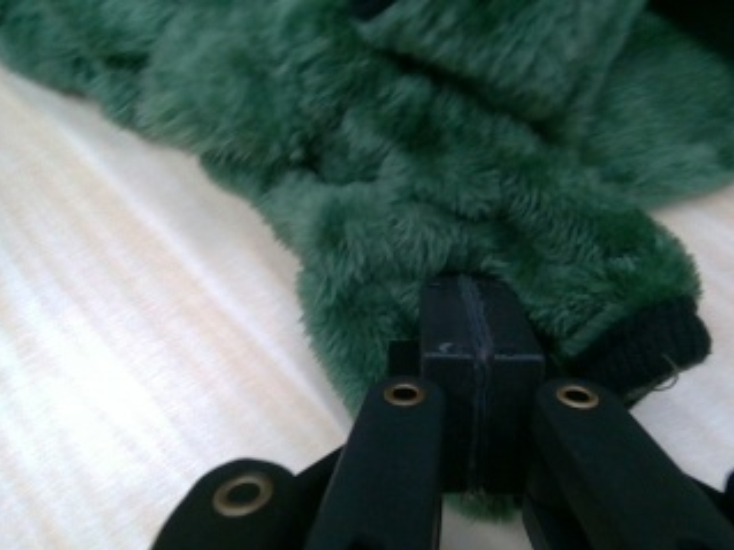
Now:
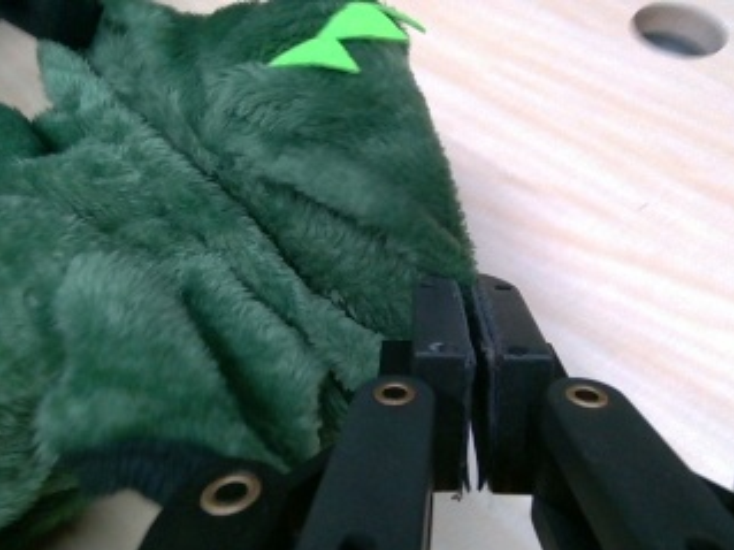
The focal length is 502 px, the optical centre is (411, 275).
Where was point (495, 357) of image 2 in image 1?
on the gripper
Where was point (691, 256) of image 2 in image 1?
out of view
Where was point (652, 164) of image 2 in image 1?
out of view
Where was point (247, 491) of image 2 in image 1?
on the gripper
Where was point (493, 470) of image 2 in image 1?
on the gripper
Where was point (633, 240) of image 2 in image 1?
out of view
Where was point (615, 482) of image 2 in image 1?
on the gripper
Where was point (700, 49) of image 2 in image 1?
out of view
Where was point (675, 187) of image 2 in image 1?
out of view
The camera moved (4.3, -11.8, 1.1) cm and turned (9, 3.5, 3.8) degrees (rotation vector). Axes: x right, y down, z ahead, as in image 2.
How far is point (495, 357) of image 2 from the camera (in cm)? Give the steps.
Same point in image 1: it moves with the camera, so can't triangulate
Depth by eye ~ 7.5 cm
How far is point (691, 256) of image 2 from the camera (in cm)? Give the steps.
Same point in image 1: out of view, so can't triangulate
Depth by eye ~ 19.6 cm
